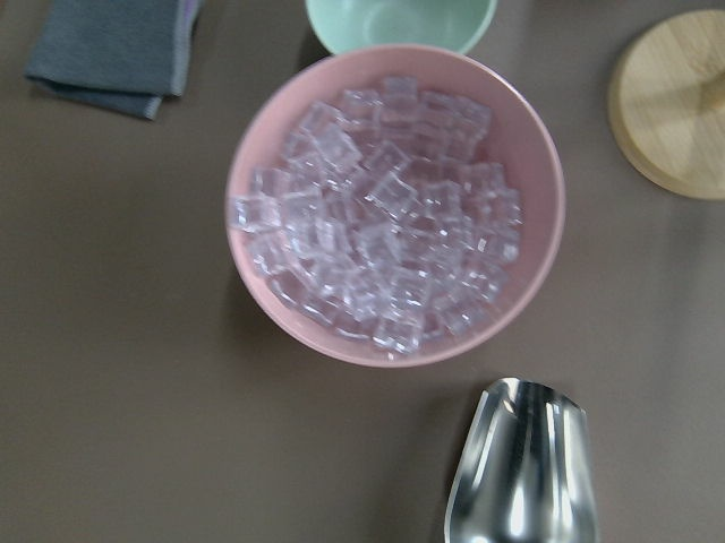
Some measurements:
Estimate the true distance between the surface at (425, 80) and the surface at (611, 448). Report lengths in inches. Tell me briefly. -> Around 11.2 inches.
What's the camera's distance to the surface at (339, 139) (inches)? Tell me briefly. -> Its depth is about 13.5 inches.
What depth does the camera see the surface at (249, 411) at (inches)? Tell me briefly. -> Close to 14.9 inches.
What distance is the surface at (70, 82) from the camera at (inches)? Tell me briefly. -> Close to 16.0 inches.
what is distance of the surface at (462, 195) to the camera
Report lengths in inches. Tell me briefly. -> Close to 13.8 inches.
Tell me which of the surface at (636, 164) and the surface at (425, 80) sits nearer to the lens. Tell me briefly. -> Closer: the surface at (425, 80)
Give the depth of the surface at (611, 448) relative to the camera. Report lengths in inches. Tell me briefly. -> I'd estimate 14.6 inches.
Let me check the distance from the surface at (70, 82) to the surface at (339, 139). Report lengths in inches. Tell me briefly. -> The distance is about 9.0 inches.
